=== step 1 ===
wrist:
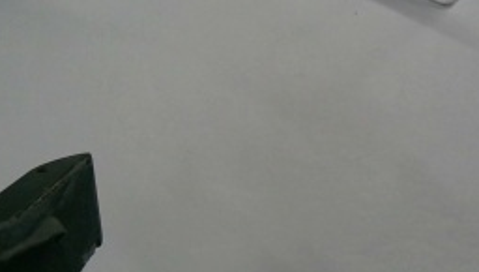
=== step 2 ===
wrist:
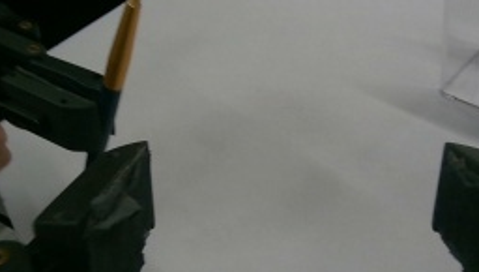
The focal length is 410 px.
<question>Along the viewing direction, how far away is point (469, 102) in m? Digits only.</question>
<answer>0.266</answer>
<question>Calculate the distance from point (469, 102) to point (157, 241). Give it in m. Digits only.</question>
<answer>0.228</answer>
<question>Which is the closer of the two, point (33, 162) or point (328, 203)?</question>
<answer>point (328, 203)</answer>
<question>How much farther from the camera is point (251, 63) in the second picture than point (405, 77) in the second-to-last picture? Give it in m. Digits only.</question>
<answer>0.154</answer>
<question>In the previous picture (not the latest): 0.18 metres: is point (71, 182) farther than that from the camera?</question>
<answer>no</answer>
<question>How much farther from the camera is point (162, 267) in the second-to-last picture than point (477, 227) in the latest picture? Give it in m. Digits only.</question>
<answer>0.084</answer>
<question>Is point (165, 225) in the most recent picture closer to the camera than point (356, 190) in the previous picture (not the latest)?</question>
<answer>no</answer>
